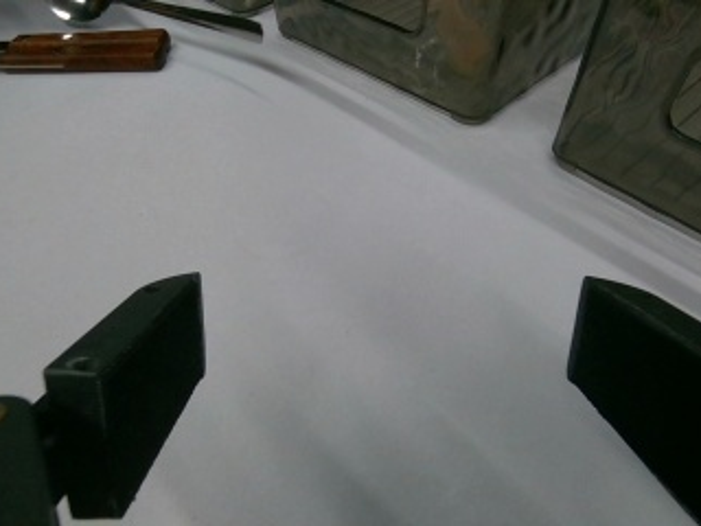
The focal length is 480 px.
Of the two, pixel (224, 487) and pixel (631, 174), the one nearest the camera is pixel (224, 487).
Of the two, pixel (397, 305) and pixel (158, 410), the one nearest the camera is pixel (158, 410).
Of the two, pixel (426, 154) and pixel (375, 389), the one nearest the camera is pixel (375, 389).
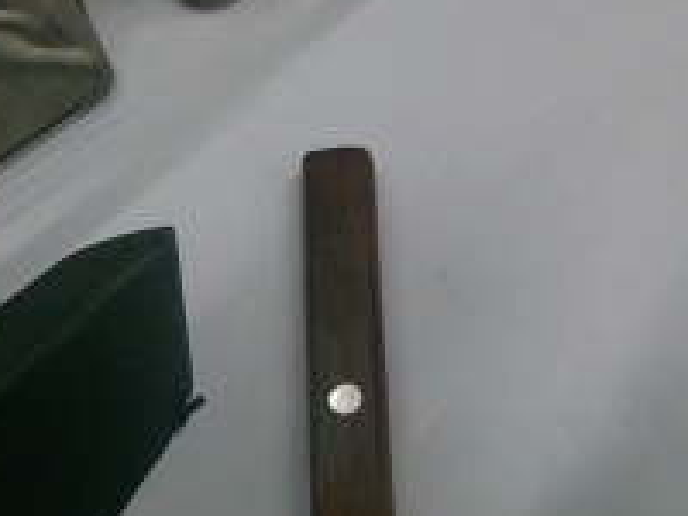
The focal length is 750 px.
Of the two, pixel (452, 431) and pixel (651, 1), the one nearest the camera is pixel (452, 431).
Of the two, pixel (297, 8) and pixel (225, 287), the one nearest the camera is pixel (225, 287).
Of the two, pixel (73, 142) and pixel (576, 252), the one nearest the camera is pixel (576, 252).
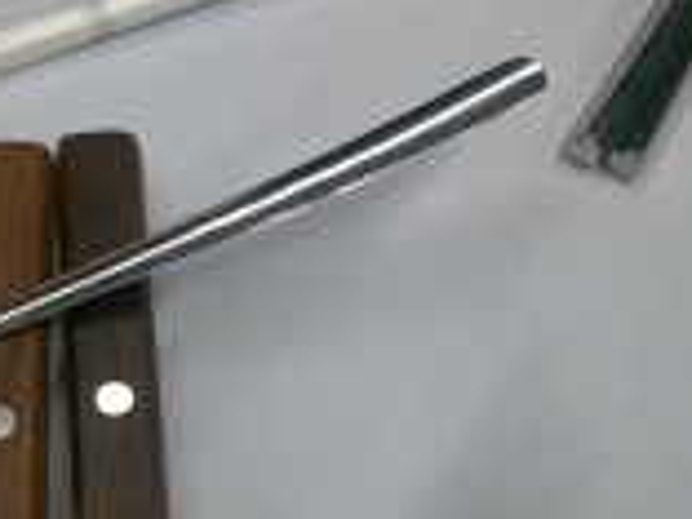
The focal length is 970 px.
Of the two, pixel (388, 33) and pixel (224, 255), the one nearest the camera is pixel (224, 255).
Of the two, pixel (210, 188) and pixel (410, 6), the one nearest the camera is pixel (210, 188).
